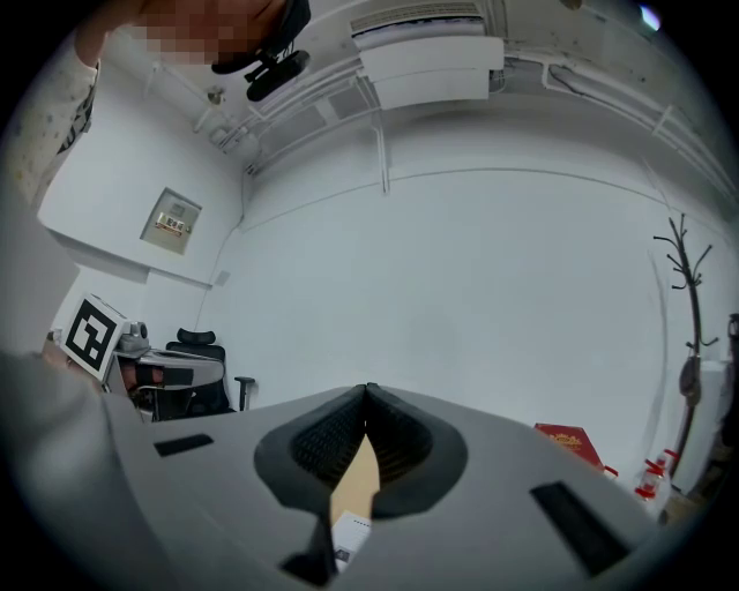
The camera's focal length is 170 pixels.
From the camera, how far is the spot at pixel (x=504, y=339)? A rough figure will do. Tell me briefly. -> Somewhere near 604 millimetres.
dist the spot at pixel (x=331, y=350) to the spot at pixel (x=505, y=210)? A rough figure will do. Tell me briefly. -> approx 1154 millimetres
What's the straight distance from the spot at pixel (x=236, y=176) over to the spot at pixel (x=326, y=261)? A rough figure will do. Tell me briefly. -> 1869 millimetres or so.
What's the distance to the spot at pixel (x=236, y=176) from the camera position? A rough figure will do. Tell me briefly. -> Maybe 1516 millimetres.
Give me the depth of the spot at pixel (x=320, y=253). A rough figure will do. Tell me briefly. -> I'd say 1063 millimetres.
Depth to the spot at pixel (x=342, y=189), please. A rough figure will do. Tell me briefly. -> Its depth is about 1128 millimetres.
Where along the depth axis is the spot at pixel (x=505, y=210), counting from the camera? A rough figure will do. Tell me briefly. -> 696 millimetres, roughly.
How far does the spot at pixel (x=342, y=189) sit from the spot at pixel (x=320, y=253)? A rough figure will do. Tell me briefly. -> 514 millimetres
